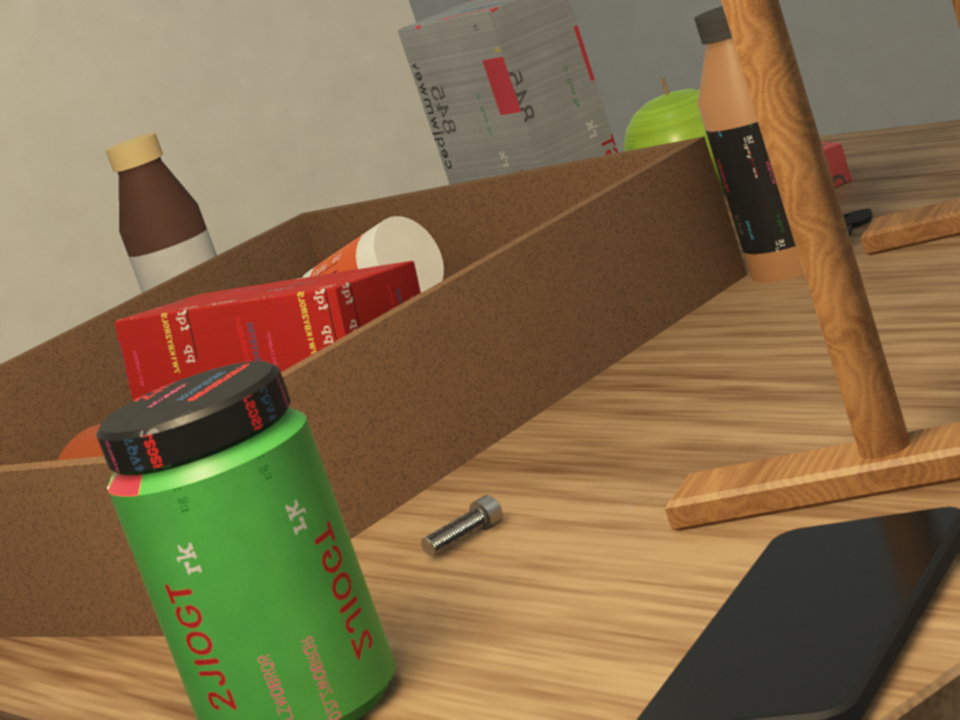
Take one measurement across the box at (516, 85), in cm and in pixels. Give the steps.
Real size ≈ 10.9 cm
Endpoints: (426, 114), (589, 62)
Size in the image = √((589 - 426)² + (114 - 62)²) = 171 px
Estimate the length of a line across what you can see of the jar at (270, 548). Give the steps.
Real size ≈ 6.7 cm
Endpoints: (148, 593), (343, 522)
Size in the image = √((343 - 148)² + (593 - 522)²) = 208 px
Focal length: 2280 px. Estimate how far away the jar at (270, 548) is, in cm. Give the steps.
Depth = focal length · real size / size in the image = 2280 · 6.7 / 208 = 73.4 cm
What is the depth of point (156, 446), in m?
0.713
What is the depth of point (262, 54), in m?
1.696
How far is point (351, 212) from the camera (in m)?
1.312
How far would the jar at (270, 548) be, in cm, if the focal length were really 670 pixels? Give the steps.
Depth = focal length · real size / size in the image = 670 · 6.7 / 208 = 21.6 cm
